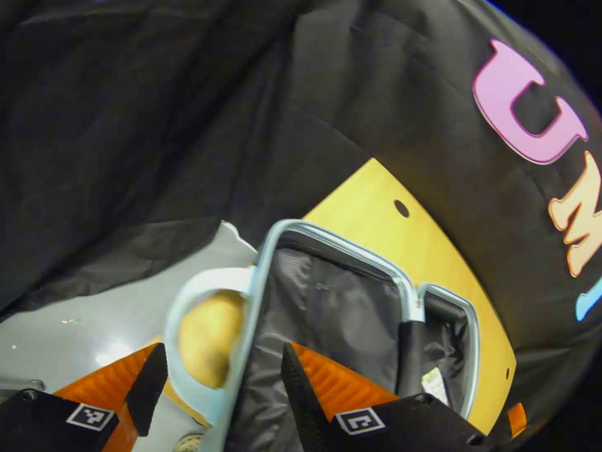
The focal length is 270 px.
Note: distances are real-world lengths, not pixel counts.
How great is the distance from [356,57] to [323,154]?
1.166 feet

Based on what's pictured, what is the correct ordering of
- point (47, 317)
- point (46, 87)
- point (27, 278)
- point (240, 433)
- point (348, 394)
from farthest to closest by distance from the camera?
point (47, 317), point (27, 278), point (46, 87), point (240, 433), point (348, 394)

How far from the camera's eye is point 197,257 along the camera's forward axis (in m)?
1.137

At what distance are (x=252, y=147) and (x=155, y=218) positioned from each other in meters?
0.415

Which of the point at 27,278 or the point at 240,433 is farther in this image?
the point at 27,278

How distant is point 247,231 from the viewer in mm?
1204

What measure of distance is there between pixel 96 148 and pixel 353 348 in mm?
572

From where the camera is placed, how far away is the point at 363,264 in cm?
32.0

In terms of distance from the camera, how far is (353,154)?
75.1 centimetres

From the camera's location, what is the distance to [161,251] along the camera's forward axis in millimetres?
914

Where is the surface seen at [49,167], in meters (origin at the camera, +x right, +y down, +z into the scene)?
(-0.453, -0.142, 0.318)

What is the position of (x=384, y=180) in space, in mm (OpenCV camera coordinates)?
(227, -135, 677)

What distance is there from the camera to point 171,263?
1026mm

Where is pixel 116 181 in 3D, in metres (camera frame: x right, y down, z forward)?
(-0.424, -0.130, 0.509)

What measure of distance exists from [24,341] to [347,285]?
119.5 centimetres

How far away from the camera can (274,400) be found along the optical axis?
0.186 metres

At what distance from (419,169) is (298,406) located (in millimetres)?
715

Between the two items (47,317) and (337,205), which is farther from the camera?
(47,317)

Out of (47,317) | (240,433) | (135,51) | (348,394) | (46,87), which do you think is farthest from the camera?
(47,317)

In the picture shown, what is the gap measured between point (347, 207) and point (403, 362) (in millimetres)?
319

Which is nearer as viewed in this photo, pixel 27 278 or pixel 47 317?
pixel 27 278

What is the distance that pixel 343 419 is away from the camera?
6.5 centimetres

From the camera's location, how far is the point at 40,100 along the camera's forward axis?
0.195 metres
